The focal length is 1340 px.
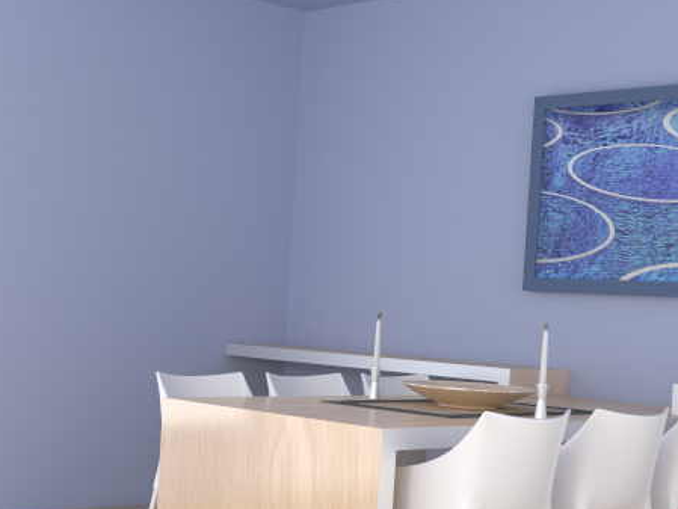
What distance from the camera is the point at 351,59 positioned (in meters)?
7.34

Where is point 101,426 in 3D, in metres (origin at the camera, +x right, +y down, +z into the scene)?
(-1.18, 0.86, 6.56)

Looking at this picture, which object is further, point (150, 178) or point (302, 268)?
point (302, 268)

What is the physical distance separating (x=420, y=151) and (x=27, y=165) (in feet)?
6.60

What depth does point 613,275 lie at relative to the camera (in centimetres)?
610

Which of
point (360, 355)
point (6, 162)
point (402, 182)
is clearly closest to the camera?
point (6, 162)

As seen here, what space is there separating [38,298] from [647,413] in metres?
2.80

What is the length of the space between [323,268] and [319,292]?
0.14m

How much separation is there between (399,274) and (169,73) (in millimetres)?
1566

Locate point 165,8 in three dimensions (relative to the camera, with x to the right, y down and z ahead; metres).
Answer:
(-0.88, -1.25, 6.84)

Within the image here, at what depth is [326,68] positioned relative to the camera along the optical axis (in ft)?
24.4

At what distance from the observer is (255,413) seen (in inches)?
170

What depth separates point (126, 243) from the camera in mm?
6665

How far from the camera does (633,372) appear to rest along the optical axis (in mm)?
6072

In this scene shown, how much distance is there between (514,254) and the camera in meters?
6.54

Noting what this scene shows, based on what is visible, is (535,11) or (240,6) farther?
(240,6)

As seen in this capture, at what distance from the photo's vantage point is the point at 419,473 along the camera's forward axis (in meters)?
4.06

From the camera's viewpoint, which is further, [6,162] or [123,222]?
[123,222]

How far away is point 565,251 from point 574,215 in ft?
0.55

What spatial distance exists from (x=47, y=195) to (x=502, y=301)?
2.24 m

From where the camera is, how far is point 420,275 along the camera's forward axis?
22.7ft

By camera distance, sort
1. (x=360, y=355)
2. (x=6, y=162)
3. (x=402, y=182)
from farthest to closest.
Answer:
1. (x=402, y=182)
2. (x=360, y=355)
3. (x=6, y=162)

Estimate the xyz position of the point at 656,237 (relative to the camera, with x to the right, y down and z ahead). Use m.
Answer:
(1.35, -0.06, 5.98)
